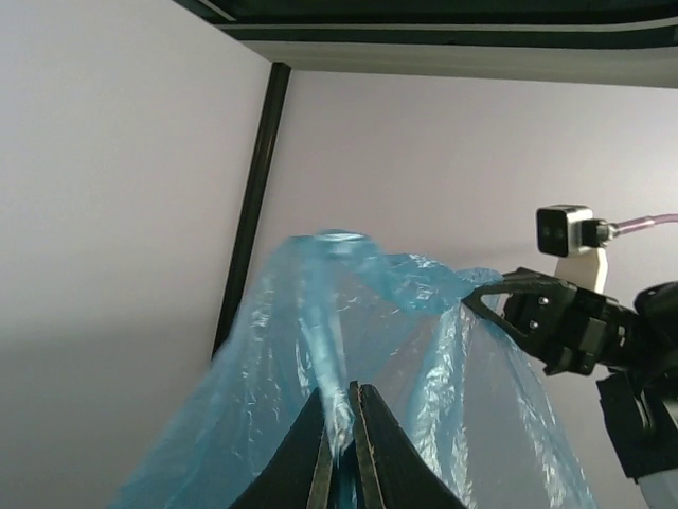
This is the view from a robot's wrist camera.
> camera to point (450, 196) distance pls
0.687 meters
> From the camera's point of view, which is nearer: point (566, 267) or point (518, 196)?
Point (566, 267)
> Which one is less deep in the scene, point (570, 395) or point (423, 140)?
Point (570, 395)
> Camera-to-point (293, 183) range?
0.815 meters
> What distance is point (618, 368) from the camera at?
0.360 meters
